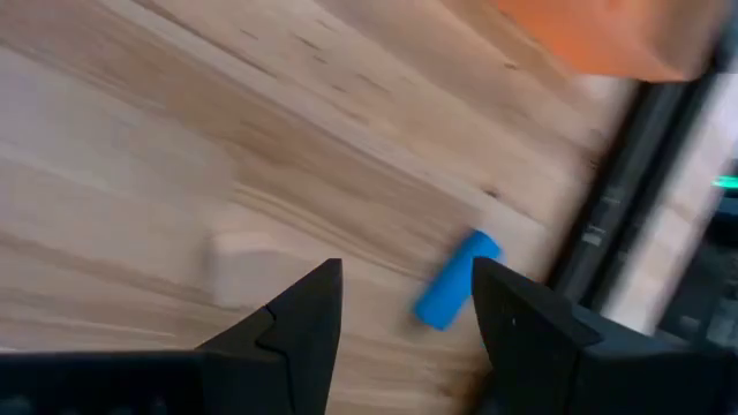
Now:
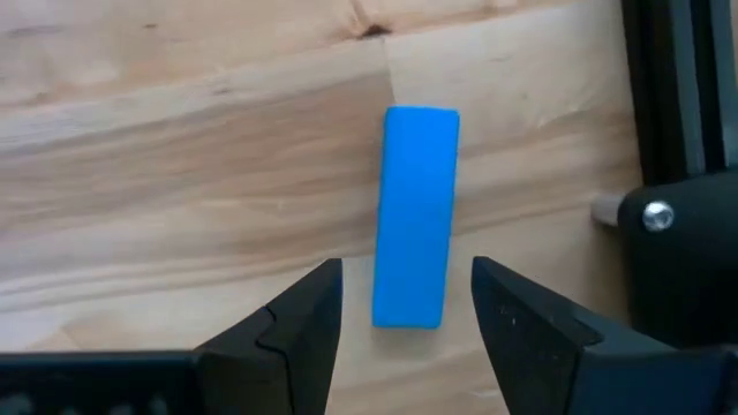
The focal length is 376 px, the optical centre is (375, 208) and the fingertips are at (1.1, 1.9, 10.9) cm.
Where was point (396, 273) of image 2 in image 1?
[441, 299]
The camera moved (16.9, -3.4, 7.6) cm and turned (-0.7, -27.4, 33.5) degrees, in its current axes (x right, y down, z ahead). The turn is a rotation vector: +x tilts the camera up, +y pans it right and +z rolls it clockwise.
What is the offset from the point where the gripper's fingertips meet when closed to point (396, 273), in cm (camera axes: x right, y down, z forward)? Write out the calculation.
In image 1: (441, 299)
Lens distortion: small
Without the rotation = (441, 299) rotated by (0.7, 27.4, -33.5) degrees = (704, 191)
Shift in x = 704 - 396 = 308 px
Pixels from centre = 704 - 375 = 329 px
Depth = (focal length * move right - pixels from centre * move ahead) / shift = (376 * 16.9 - 329 * 7.6) / 308 = (6354.4 - 2500.4) / 308 = 3854 / 308 = 12.5 cm
Right of the camera = (x - centre x) * depth / focal length = (396 - 375) * 12.5 / 376 = 0.7 cm
Down from the camera = (y - centre y) * depth / focal length = (273 - 208) * 12.5 / 376 = 2.2 cm
Offset = (right, down, depth) - fingertips = (0.7, 2.2, 12.5) - (1.1, 1.9, 10.9) = (-0.4, 0.3, 1.6) cm
Between the fingers? maybe
